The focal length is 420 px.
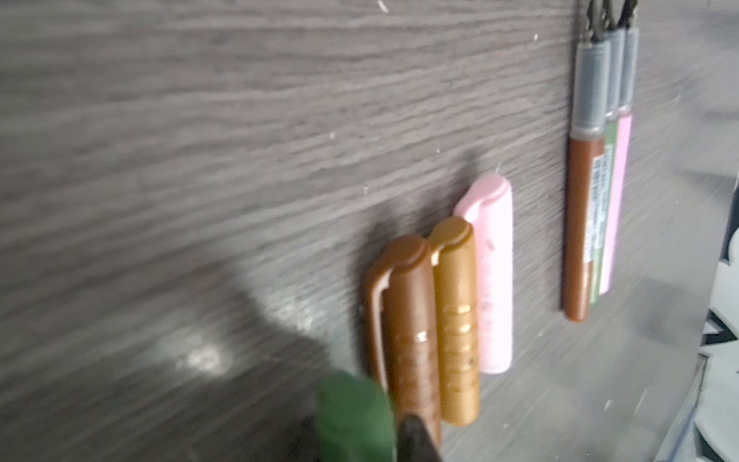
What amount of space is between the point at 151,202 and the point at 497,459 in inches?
6.80

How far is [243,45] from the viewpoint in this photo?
0.067 meters

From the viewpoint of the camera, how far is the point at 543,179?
154mm

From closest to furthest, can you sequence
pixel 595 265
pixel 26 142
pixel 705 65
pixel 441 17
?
pixel 26 142, pixel 441 17, pixel 595 265, pixel 705 65

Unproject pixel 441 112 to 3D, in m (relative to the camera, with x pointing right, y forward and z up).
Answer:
(0.018, 0.105, 0.028)

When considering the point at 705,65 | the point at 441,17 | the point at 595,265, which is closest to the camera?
the point at 441,17

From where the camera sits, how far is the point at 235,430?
0.278ft

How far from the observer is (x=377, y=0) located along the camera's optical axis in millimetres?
83

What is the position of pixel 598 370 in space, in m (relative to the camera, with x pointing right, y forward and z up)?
(0.136, 0.261, -0.077)

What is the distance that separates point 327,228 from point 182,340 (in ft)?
0.111

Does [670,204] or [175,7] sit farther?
[670,204]

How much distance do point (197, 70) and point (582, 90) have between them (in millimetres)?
135

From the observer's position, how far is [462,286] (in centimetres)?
10.9

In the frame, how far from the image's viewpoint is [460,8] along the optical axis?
0.101 meters

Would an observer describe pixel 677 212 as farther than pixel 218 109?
Yes

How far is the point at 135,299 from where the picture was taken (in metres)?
0.065

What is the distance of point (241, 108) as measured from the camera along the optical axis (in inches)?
2.73

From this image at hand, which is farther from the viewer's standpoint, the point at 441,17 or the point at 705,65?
the point at 705,65

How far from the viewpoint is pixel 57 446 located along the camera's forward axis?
6.3cm

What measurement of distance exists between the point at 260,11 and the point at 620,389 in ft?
1.120

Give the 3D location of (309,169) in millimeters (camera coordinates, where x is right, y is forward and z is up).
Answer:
(-12, 82, 12)

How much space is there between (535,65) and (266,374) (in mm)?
115

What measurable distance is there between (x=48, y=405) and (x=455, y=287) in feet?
0.273
